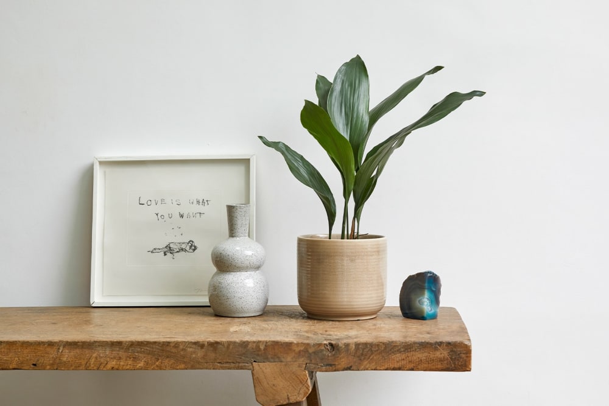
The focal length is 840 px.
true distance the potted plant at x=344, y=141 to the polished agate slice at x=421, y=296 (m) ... 0.33
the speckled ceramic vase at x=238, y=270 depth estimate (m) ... 1.66
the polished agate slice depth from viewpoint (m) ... 1.61
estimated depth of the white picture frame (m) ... 1.82
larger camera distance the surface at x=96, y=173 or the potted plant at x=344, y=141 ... surface at x=96, y=173
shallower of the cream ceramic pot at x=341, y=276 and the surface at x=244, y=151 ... cream ceramic pot at x=341, y=276
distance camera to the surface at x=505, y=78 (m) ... 1.80
